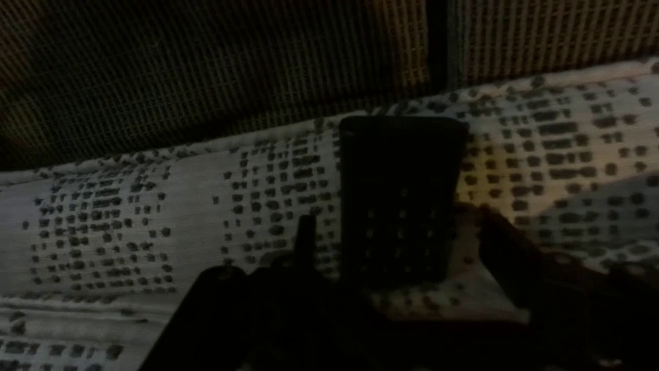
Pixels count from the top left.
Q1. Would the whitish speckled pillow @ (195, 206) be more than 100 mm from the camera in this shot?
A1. Yep.

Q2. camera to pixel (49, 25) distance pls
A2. Approximately 221 mm.

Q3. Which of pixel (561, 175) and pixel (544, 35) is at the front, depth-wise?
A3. Pixel (561, 175).

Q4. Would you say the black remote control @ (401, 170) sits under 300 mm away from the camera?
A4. Yep.

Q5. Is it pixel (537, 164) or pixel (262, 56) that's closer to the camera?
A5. Pixel (537, 164).

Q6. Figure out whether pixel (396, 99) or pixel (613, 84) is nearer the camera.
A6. Pixel (613, 84).

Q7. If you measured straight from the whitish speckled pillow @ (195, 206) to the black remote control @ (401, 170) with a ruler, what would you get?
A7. Approximately 107 mm.

